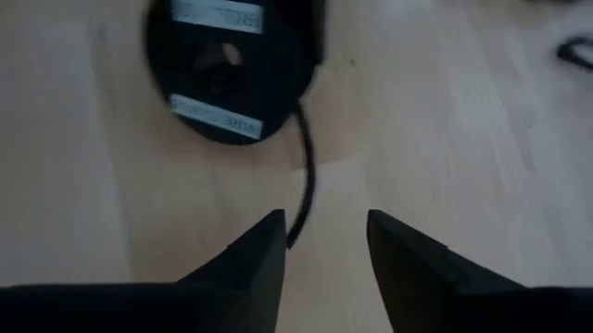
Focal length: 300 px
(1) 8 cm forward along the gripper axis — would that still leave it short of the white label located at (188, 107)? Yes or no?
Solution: no
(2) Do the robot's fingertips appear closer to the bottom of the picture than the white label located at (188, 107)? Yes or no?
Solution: yes
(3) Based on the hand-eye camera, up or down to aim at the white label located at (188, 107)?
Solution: up
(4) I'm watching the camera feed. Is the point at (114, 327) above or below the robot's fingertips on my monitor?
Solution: below
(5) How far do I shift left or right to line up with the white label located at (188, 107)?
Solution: left 6.2 cm
